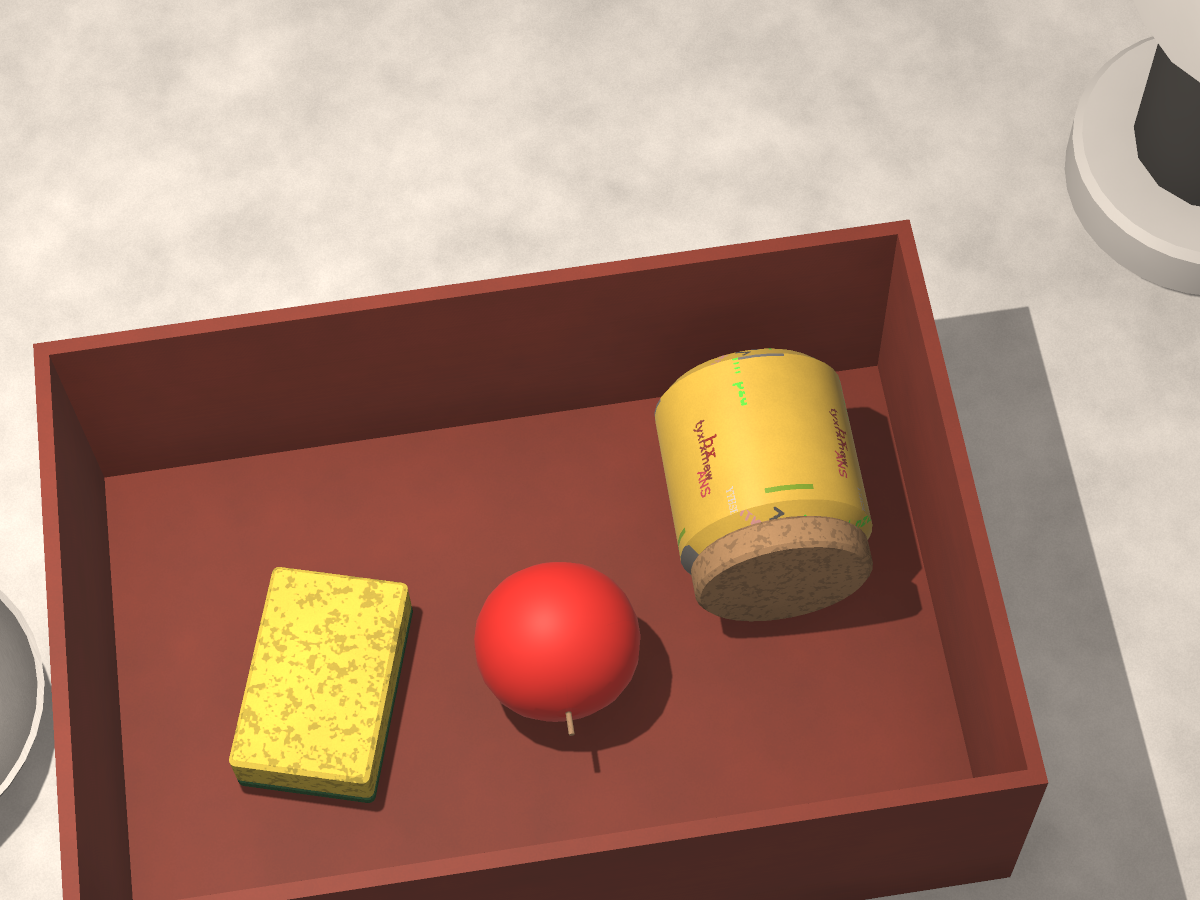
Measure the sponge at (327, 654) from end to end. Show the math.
Physical span ≈ 9.8 cm
Endpoints: (299, 793), (343, 575)
Apparent span = sqrt((343 - 299)^2 + (793 - 575)^2) = 222 px
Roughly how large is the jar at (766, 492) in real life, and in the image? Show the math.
Physical span ≈ 12.1 cm
Endpoints: (738, 352), (791, 616)
Apparent span = sqrt((791 - 738)^2 + (616 - 352)^2) = 269 px
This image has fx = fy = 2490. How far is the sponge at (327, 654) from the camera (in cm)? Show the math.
Depth = focal length * physical span / apparent span = 2490 * 9.8 / 222 = 109.9 cm
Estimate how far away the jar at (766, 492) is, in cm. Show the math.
Depth = focal length * physical span / apparent span = 2490 * 12.1 / 269 = 112.0 cm
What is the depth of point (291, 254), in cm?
121.9
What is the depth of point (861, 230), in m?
1.076
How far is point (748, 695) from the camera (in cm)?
110.5
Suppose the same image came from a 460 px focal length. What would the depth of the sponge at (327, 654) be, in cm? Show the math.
Depth = focal length * physical span / apparent span = 460 * 9.8 / 222 = 20.3 cm
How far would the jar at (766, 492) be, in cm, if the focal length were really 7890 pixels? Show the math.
Depth = focal length * physical span / apparent span = 7890 * 12.1 / 269 = 354.9 cm
